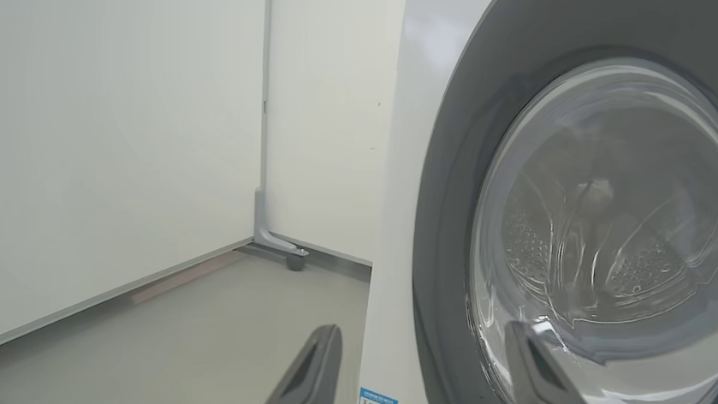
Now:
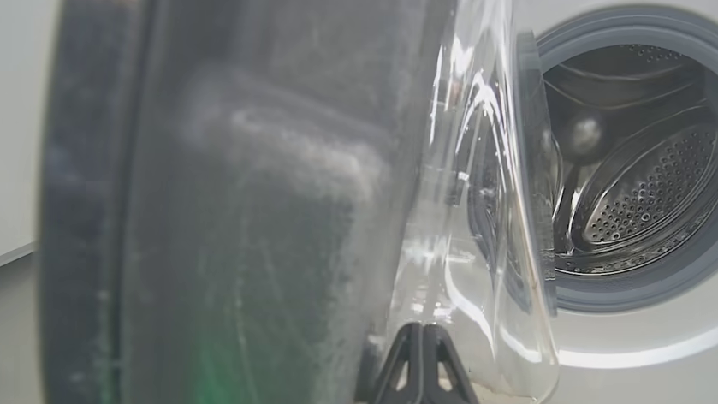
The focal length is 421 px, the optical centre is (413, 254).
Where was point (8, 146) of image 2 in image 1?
[69, 215]
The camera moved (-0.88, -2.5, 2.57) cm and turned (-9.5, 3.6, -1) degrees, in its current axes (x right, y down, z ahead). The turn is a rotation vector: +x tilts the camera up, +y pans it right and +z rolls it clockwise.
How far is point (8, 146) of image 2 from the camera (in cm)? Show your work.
Same point in image 1: (69, 215)
Lens distortion: too large to triangulate
Depth by eye ≈ 64.1 cm
